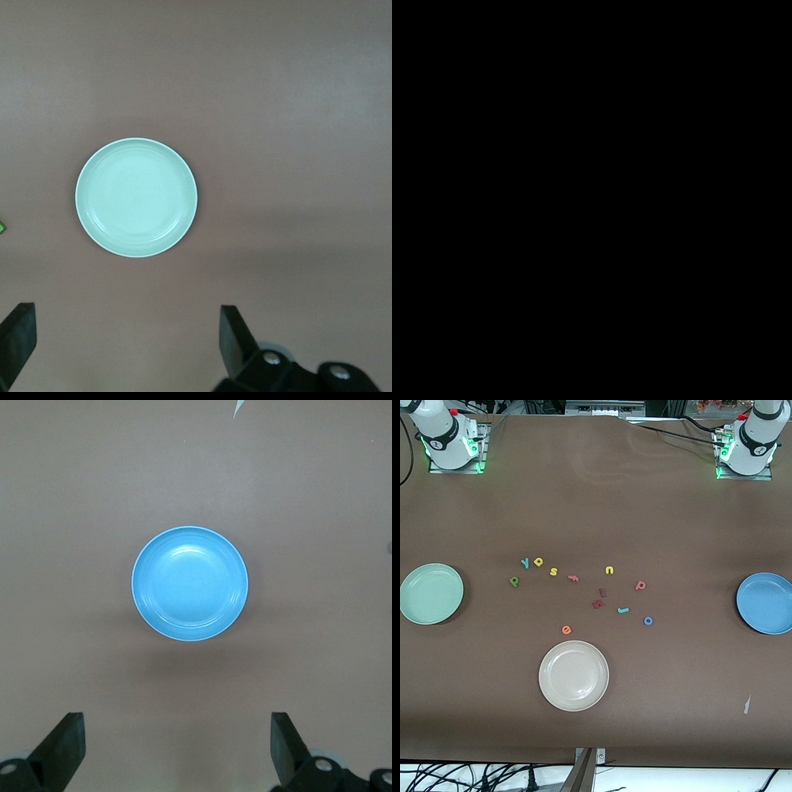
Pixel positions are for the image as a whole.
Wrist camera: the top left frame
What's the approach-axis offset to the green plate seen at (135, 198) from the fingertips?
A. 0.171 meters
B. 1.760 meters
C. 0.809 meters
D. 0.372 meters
D.
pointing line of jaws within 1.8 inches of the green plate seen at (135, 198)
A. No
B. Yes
B.
